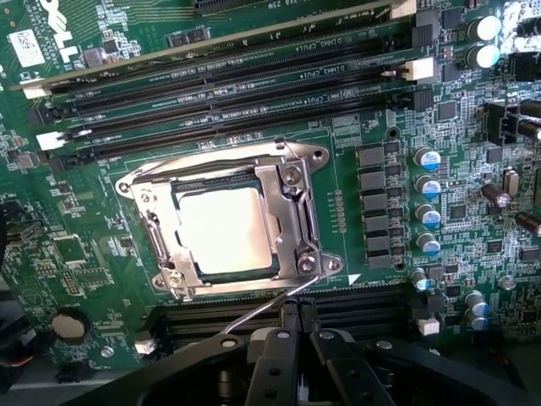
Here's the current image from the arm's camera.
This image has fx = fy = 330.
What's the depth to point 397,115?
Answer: Estimated at 5 inches.
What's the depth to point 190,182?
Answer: Estimated at 6 inches.
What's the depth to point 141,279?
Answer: Estimated at 7 inches.
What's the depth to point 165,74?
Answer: Estimated at 5 inches.
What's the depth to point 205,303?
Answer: Estimated at 7 inches.
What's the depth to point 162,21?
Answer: Estimated at 5 inches.
